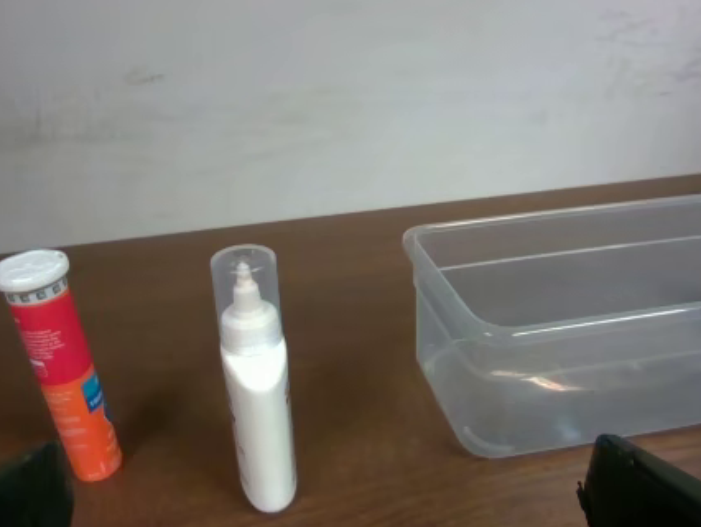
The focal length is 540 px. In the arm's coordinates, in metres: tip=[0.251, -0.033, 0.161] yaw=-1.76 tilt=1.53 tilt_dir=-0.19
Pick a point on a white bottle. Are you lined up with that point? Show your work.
White bottle: at (252, 333)
Going straight down, the gripper lands: below the image
Offset right in the image ≈ -0.036 m
Offset up in the image ≈ 0.131 m
Image right, in the arm's axes = (cos(yaw), sin(yaw)) = (cos(-1.76), sin(-1.76)) = (-0.188, -0.982)
Image up, in the arm's axes = (-sin(yaw), cos(yaw)) = (0.982, -0.188)
Move = offset right · image right + offset up · image up = -0.036 · (-0.188, -0.982) + 0.131 · (0.982, -0.188) = (0.135, 0.011) m
Goal = tip + move = (0.251, -0.033) + (0.135, 0.011) = (0.386, -0.022) m
Length of the move = √(0.135² + 0.011²) = 0.135 m
Lined up (within 0.02 m)? 0.135 ≥ 0.02, so no
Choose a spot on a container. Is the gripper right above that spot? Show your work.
Container: at (629, 318)
Going straight down, the gripper lands: below the image
Offset right in the image ≈ 0.148 m
Offset up in the image ≈ 0.157 m
Image right, in the arm's axes = (cos(yaw), sin(yaw)) = (cos(-1.76), sin(-1.76)) = (-0.188, -0.982)
Image up, in the arm's axes = (-sin(yaw), cos(yaw)) = (0.982, -0.188)
Move = offset right · image right + offset up · image up = 0.148 · (-0.188, -0.982) + 0.157 · (0.982, -0.188) = (0.126, -0.175) m
Goal = tip + move = (0.251, -0.033) + (0.126, -0.175) = (0.377, -0.208) m
Length of the move = √(0.126² + (-0.175)²) = 0.216 m
Lined up (within 0.02 m)? 0.216 ≥ 0.02, so no
